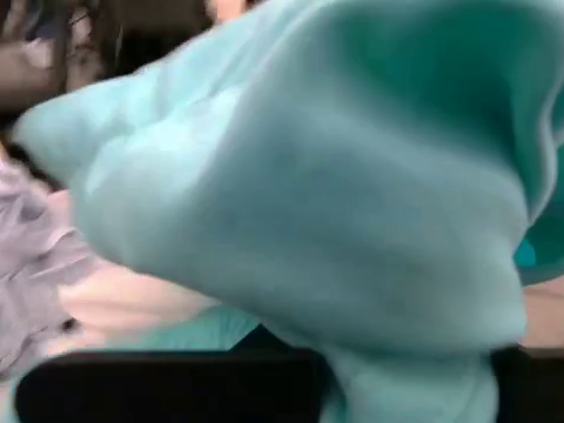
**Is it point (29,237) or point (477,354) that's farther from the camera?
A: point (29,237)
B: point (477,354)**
A

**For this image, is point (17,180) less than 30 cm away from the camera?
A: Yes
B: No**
B

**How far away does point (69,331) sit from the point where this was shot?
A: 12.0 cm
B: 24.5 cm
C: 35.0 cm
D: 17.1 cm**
C

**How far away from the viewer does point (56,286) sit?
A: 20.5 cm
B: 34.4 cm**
B

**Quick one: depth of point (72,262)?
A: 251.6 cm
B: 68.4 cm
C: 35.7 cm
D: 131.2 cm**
C

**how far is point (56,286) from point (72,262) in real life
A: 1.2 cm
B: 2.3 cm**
B

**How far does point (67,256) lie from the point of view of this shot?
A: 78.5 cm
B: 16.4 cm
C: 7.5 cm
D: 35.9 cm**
D

